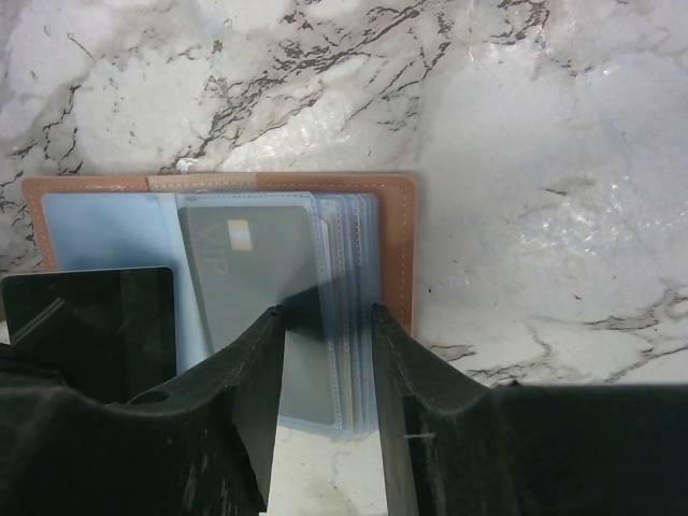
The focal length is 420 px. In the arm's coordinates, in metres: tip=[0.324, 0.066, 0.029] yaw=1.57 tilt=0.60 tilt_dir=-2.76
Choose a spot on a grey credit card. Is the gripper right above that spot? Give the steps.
Grey credit card: pixel (242, 280)
Where the gripper would land: (330, 316)
Error right in the picture ≈ -0.032 m
Error up in the picture ≈ 0.012 m
Picture right, in the arm's axes = (cos(yaw), sin(yaw)) = (cos(1.57), sin(1.57)) = (0.001, 1.000)
Picture up, in the arm's axes = (-sin(yaw), cos(yaw)) = (-1.000, 0.001)
Move = error right × picture right + error up × picture up = -0.032 × (0.001, 1.000) + 0.012 × (-1.000, 0.001) = (-0.012, -0.032) m
New position = tip + move = (0.324, 0.066) + (-0.012, -0.032) = (0.312, 0.034) m
Length of the move = √((-0.012)² + (-0.032)²) = 0.034 m
Lined up (within 0.02 m)? 0.034 ≥ 0.02, so no
